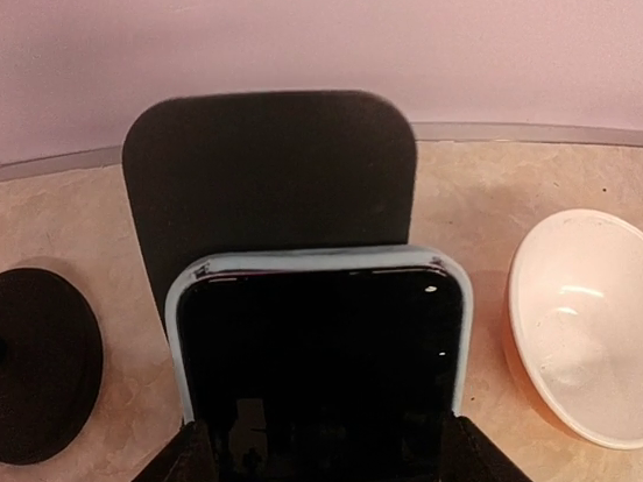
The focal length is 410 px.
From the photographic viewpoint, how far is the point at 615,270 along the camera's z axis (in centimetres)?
18.2

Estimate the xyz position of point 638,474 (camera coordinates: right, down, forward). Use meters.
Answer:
(0.175, 0.129, 0.153)

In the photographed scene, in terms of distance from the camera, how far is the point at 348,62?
0.844 ft

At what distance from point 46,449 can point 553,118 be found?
43.1 centimetres

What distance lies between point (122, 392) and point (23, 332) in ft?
0.21

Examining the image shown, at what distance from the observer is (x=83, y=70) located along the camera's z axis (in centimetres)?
22.8

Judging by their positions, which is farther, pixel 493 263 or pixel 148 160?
pixel 493 263

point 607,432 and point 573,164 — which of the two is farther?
point 573,164

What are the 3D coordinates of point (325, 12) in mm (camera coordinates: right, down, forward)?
(2, -139, 224)

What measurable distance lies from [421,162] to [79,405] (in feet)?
0.81

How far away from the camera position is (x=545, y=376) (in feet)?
0.59

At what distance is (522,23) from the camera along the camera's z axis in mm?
234

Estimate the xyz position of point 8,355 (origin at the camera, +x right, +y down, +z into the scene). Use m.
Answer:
(-0.161, 0.060, 0.164)

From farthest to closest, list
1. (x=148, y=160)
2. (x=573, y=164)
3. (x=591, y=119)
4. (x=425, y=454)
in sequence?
1. (x=591, y=119)
2. (x=573, y=164)
3. (x=425, y=454)
4. (x=148, y=160)

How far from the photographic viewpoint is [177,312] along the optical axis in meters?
0.09

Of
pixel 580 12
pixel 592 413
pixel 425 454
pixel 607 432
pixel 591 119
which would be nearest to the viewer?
pixel 425 454

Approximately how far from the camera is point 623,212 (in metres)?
0.25

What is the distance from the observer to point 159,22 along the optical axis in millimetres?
212

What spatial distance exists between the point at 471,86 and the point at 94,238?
282 mm

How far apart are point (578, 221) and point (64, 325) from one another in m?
0.26

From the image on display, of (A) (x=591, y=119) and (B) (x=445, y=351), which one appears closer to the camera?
(B) (x=445, y=351)

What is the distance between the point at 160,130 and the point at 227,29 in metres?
0.18

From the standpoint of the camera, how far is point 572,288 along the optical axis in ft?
0.61
